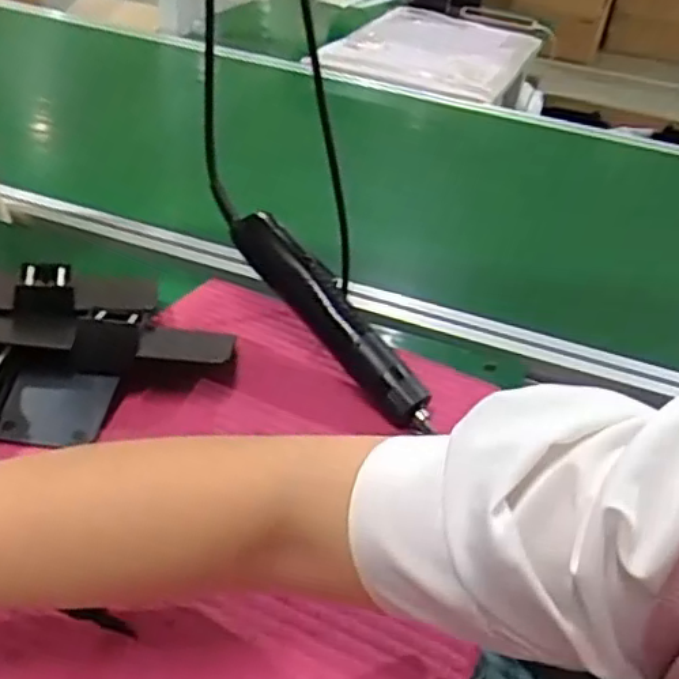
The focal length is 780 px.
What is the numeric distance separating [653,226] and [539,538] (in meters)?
1.472

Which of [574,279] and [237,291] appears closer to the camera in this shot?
[237,291]

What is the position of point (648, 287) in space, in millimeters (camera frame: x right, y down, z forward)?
(677, -113, 1691)

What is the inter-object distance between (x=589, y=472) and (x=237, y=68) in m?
1.139

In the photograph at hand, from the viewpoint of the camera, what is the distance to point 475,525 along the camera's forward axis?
275mm

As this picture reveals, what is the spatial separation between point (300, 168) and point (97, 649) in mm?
1172

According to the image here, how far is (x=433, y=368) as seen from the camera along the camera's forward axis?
58.7cm

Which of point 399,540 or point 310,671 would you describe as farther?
point 310,671

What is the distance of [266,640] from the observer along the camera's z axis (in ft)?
1.269

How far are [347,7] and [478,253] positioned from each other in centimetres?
62.3

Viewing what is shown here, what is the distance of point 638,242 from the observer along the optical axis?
1.601m

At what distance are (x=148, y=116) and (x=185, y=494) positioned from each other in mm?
1218

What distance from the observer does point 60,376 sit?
51.0 centimetres

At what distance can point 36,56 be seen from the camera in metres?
1.363

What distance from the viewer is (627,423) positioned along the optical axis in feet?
0.940

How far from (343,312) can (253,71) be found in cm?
84.0

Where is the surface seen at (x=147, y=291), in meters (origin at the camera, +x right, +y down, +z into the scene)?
(-0.157, -0.039, 0.637)

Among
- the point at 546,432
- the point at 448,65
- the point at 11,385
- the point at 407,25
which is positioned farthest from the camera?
the point at 407,25

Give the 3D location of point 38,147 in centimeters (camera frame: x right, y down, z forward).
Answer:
(-57.1, -36.5, 147.2)

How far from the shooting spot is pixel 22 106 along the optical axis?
1.433 m

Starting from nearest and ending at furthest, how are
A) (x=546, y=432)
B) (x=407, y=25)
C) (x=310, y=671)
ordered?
(x=546, y=432), (x=310, y=671), (x=407, y=25)

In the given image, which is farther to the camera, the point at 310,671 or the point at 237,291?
the point at 237,291

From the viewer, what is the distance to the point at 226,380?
0.544m
